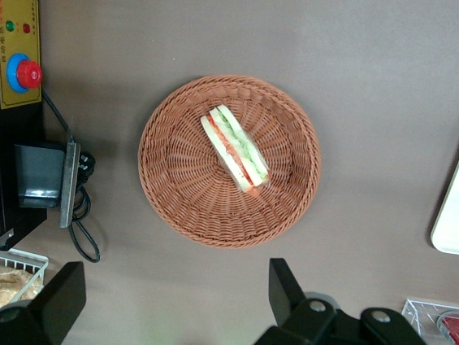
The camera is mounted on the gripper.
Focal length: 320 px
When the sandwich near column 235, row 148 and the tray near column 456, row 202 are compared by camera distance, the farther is the tray.
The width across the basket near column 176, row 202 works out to 28.9 centimetres.
